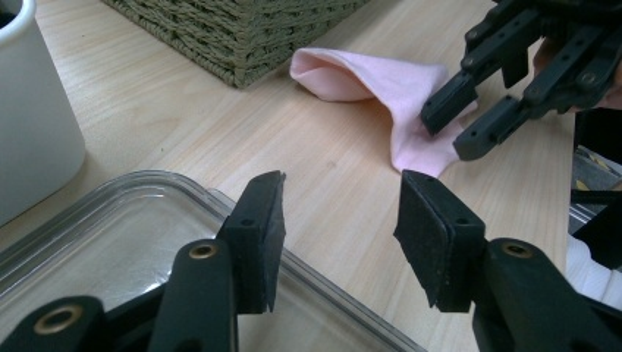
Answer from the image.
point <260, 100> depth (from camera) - 8.2 inches.
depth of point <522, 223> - 8.0 inches.
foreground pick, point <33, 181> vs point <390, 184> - Point <33, 181>.
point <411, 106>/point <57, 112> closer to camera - Point <57, 112>.
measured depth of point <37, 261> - 4.9 inches.
